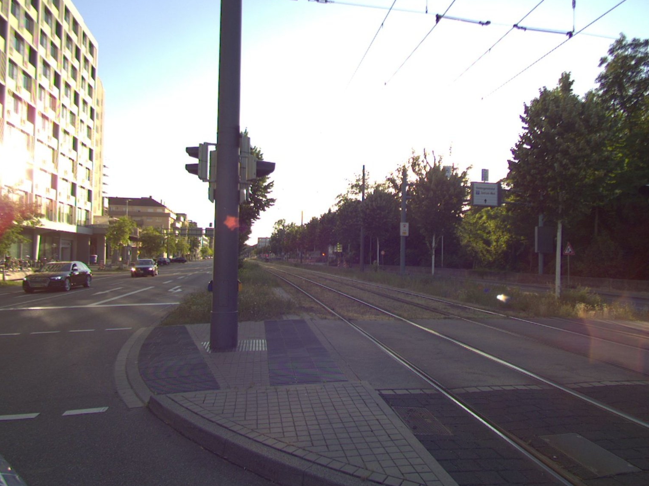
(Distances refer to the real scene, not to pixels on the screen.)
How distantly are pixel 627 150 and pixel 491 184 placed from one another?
56.0 feet

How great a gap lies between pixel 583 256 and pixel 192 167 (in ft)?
99.0

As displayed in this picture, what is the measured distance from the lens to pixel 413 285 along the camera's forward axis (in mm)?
21100

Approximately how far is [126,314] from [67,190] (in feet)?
161

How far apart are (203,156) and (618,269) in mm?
27990

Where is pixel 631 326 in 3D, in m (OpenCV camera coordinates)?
(6.99, 1.86, 9.65)

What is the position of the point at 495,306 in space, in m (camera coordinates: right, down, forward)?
(5.40, 1.94, 13.41)

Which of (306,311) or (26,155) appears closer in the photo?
(306,311)

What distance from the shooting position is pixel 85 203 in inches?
2275

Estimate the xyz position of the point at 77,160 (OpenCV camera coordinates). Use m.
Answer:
(-31.55, -10.29, 54.83)

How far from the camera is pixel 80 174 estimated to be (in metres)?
57.1

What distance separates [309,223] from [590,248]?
40224 mm

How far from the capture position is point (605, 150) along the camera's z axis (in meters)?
13.1

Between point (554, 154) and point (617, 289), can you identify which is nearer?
point (554, 154)

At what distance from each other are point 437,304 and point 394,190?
43127mm

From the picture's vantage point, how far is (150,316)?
10.8 meters

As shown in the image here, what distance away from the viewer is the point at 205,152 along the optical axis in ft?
22.2

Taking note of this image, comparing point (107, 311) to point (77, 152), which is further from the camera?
point (77, 152)

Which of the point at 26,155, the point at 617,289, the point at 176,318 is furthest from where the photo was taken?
the point at 26,155

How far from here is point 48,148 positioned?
46.5m

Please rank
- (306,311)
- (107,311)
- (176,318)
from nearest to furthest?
(176,318)
(306,311)
(107,311)

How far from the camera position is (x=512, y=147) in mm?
15680

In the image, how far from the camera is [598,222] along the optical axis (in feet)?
98.5
